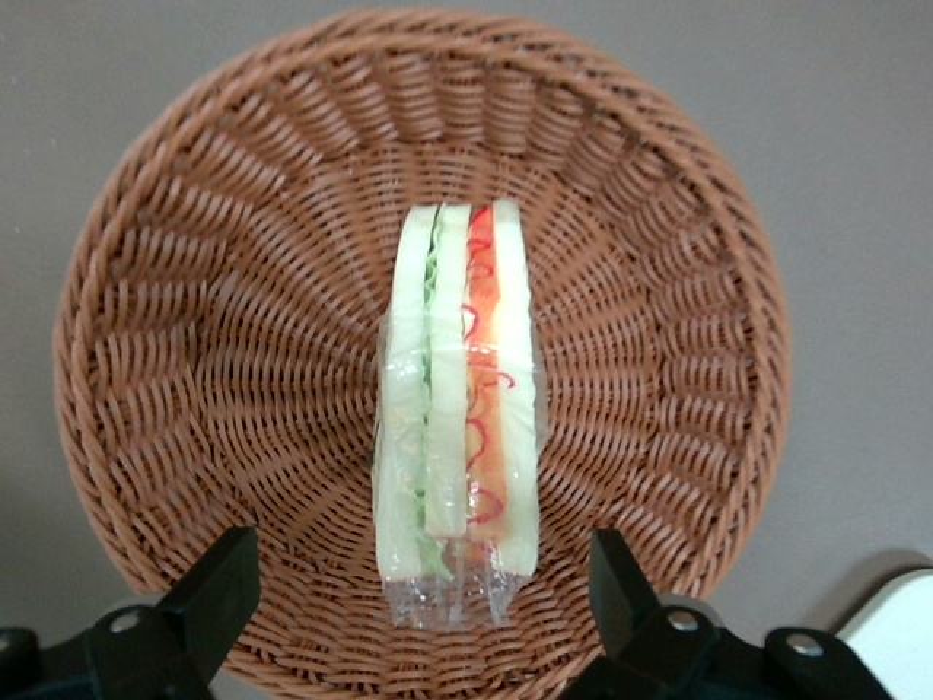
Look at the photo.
What's the actual width across the sandwich? about 5.2 cm
Is the basket or the sandwich the nearer one? the sandwich
